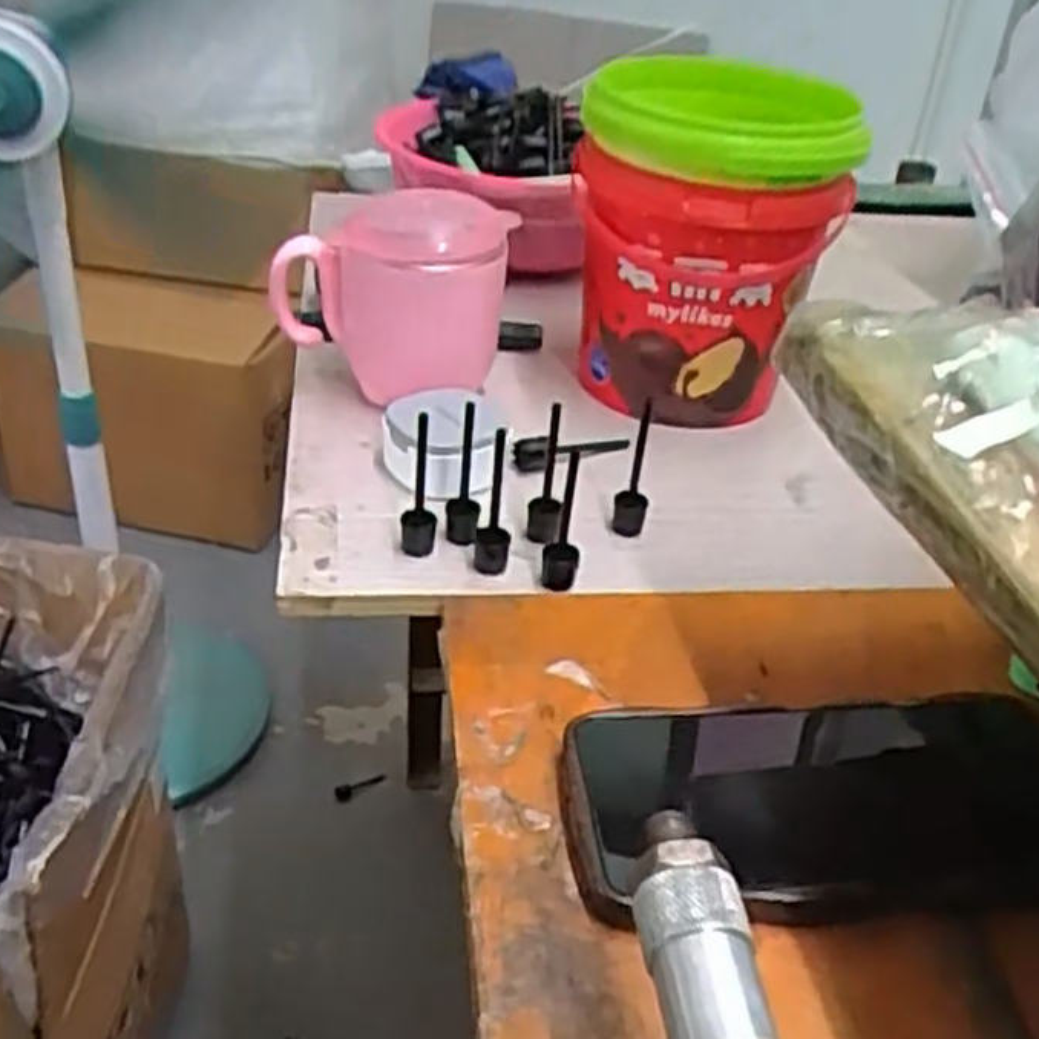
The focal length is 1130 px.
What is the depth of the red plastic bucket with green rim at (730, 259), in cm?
57.6
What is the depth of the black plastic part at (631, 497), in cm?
48.6
